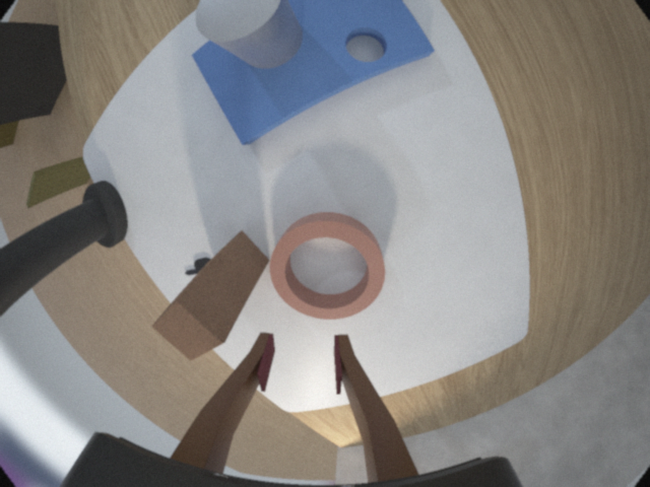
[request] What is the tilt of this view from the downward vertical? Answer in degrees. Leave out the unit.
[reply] 25
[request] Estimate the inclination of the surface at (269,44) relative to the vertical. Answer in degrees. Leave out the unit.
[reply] 0
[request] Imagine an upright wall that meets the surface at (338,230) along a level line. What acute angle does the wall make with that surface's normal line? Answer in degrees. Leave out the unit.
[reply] 0
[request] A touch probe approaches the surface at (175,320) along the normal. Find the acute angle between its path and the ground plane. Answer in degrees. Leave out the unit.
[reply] 90
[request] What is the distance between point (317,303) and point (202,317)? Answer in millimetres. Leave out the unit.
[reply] 123
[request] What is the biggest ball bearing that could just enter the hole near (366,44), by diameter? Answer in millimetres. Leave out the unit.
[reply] 31
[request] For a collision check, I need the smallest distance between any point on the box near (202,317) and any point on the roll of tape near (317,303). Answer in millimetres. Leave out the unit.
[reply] 7
